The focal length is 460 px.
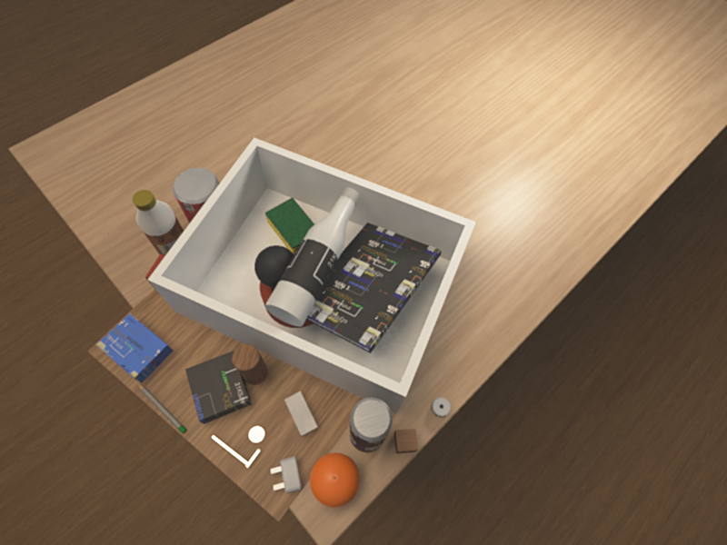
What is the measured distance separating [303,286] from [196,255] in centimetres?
20.8

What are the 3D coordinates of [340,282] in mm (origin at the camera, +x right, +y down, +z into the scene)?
(-36, 16, 730)

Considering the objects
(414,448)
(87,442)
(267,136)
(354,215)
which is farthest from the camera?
(87,442)

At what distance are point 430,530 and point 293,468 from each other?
969mm

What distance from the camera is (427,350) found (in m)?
0.762

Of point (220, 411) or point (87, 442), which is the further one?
point (87, 442)

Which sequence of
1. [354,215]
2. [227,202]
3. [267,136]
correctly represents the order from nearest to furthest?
1. [227,202]
2. [354,215]
3. [267,136]

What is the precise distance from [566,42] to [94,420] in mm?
1776

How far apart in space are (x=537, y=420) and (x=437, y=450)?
36.3 cm

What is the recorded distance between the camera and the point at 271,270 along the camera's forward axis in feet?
2.274

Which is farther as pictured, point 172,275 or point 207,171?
point 207,171

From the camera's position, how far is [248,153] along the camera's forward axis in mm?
781

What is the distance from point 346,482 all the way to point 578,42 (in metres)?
1.127

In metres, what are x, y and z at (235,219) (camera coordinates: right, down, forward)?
(-0.226, -0.094, 0.822)

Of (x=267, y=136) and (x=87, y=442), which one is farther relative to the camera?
(x=87, y=442)

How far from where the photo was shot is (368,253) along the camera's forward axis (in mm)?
761

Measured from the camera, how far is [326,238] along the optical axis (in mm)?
686

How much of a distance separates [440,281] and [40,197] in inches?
73.53

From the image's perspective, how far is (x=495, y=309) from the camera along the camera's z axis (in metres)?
0.799

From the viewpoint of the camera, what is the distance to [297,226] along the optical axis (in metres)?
0.818

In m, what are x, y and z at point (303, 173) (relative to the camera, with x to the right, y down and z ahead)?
(-0.104, -0.170, 0.802)

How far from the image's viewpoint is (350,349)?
0.753m

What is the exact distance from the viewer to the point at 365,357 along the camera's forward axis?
748 millimetres
